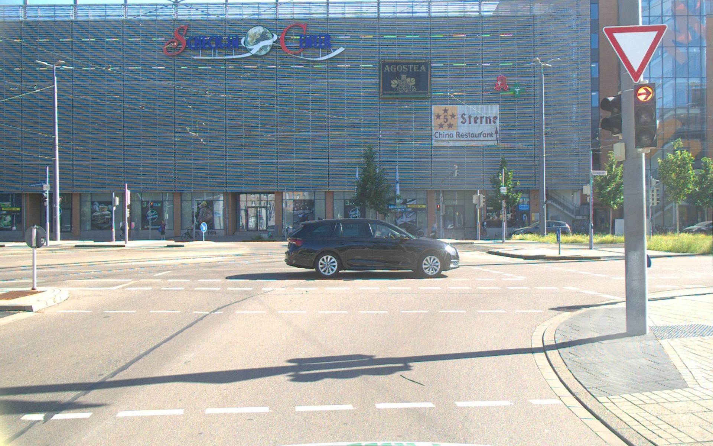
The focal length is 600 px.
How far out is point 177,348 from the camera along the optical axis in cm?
710

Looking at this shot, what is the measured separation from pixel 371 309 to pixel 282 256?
16.7ft

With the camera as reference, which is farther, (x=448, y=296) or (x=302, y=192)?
(x=302, y=192)

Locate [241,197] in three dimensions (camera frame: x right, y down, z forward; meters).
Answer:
(-13.19, -2.23, 65.41)

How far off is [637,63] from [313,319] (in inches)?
227

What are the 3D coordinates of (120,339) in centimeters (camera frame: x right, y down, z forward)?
(-302, 144, 749)

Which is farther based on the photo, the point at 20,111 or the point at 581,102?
the point at 581,102

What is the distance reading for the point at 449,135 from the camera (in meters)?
62.3

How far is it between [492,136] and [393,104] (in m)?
10.7

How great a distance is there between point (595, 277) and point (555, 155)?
51.2 meters

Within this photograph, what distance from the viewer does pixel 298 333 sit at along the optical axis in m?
8.09

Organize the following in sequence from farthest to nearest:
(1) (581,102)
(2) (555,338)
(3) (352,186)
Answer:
(1) (581,102) > (3) (352,186) > (2) (555,338)

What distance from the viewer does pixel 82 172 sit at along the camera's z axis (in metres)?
63.0

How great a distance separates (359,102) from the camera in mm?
62610

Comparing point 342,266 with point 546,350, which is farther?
point 342,266

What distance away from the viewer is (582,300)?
38.5 ft

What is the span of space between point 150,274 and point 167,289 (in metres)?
3.54

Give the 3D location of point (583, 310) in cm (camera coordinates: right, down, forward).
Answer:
(387, 152, 1049)

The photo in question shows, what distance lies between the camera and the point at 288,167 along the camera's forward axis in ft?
205

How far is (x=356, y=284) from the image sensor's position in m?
13.9

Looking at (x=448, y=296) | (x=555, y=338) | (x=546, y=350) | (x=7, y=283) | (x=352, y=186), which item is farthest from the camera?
(x=352, y=186)

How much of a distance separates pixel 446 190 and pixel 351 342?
58351 mm

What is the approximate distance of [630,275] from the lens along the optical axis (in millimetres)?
16129
